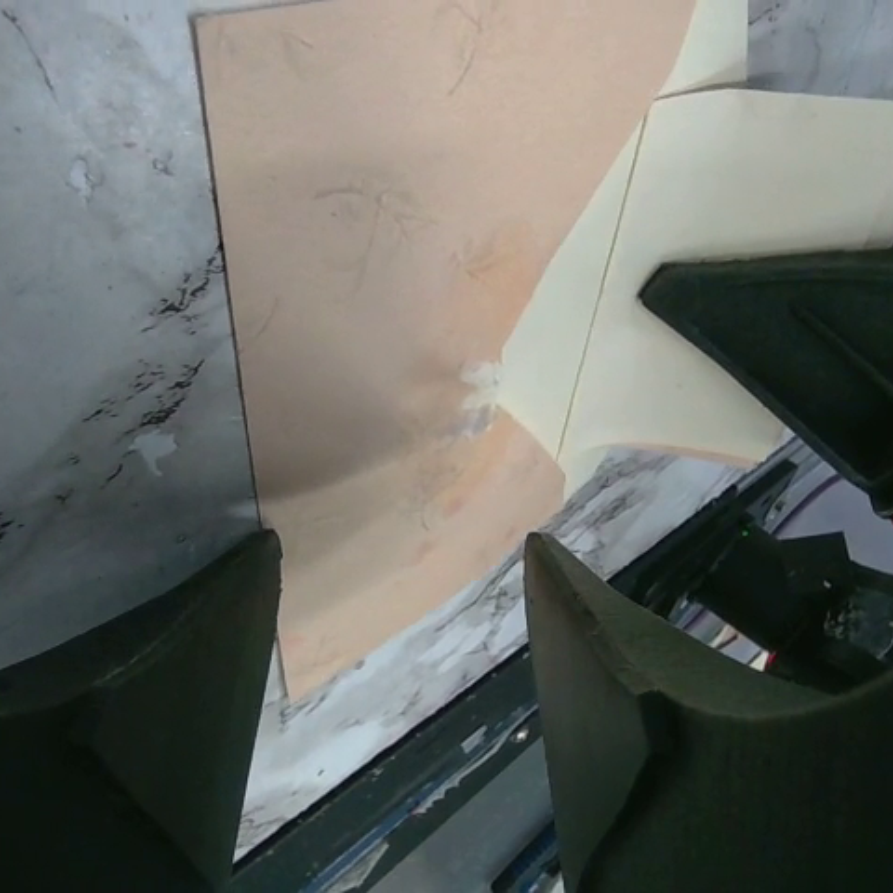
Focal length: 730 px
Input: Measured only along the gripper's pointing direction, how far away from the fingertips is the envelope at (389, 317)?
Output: 27 millimetres
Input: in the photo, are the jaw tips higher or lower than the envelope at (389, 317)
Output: lower
